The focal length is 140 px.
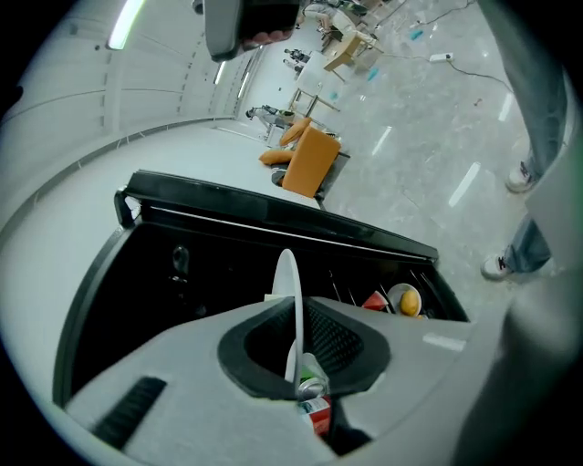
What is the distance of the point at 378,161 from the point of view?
3.167ft

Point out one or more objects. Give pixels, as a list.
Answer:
- plate [287,274]

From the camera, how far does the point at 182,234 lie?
17.6cm

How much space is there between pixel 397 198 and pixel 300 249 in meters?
0.94

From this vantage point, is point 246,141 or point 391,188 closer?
point 391,188

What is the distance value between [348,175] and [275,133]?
245.9cm

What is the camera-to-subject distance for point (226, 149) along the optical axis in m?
1.77

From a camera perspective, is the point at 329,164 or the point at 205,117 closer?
the point at 329,164

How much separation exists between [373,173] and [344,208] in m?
0.42

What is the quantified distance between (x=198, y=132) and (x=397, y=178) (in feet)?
10.38

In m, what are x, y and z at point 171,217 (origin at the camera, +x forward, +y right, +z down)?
(0.167, -0.177, -0.022)

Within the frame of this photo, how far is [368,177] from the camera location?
1.06 meters

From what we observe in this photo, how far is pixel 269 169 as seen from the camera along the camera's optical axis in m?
1.80

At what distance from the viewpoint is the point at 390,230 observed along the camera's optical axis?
817mm

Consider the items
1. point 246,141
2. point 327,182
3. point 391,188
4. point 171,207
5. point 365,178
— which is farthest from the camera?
point 246,141

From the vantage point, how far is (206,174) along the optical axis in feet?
3.64

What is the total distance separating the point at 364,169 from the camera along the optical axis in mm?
1104

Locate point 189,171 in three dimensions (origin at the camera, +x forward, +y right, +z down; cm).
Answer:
(103.9, -94.3, -56.1)
